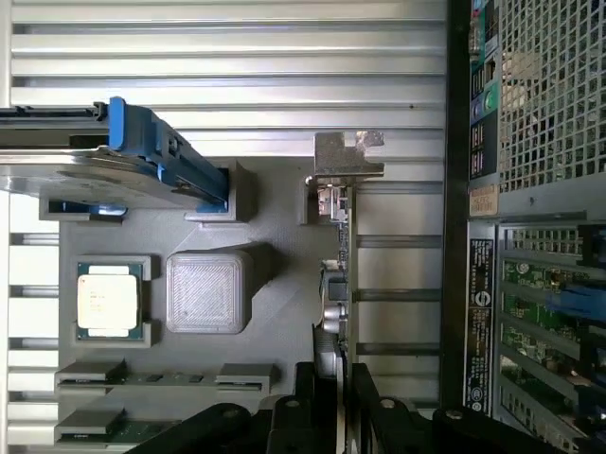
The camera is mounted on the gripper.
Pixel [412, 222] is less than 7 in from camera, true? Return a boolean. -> false
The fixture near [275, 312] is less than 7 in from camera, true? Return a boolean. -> false
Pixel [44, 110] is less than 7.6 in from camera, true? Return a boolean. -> true
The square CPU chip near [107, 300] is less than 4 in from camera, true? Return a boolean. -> false
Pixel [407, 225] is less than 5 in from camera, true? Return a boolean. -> false
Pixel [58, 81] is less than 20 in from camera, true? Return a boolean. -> true
